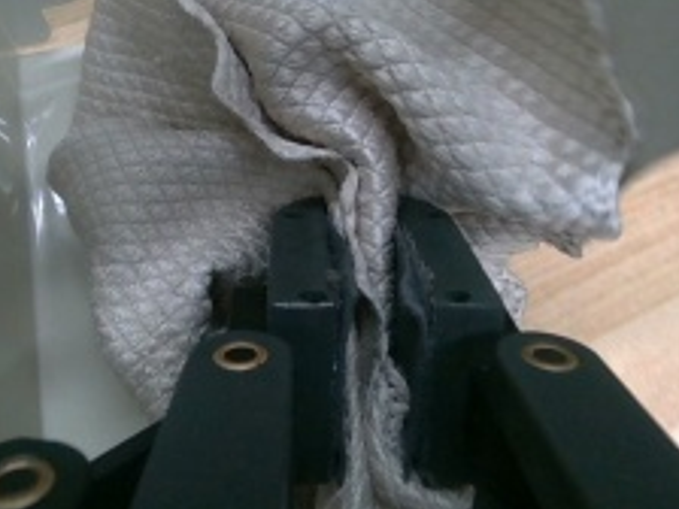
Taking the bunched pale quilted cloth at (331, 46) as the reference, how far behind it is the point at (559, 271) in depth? Roughly 3.8 centimetres.
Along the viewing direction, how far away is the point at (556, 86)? Roughly 9.2 centimetres.
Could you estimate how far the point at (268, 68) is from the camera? Roughly 8.9 centimetres.
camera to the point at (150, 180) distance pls Roughly 9.3 centimetres.
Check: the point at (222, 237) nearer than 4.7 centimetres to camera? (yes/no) No.
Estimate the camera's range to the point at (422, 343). Roughly 7.9 centimetres.
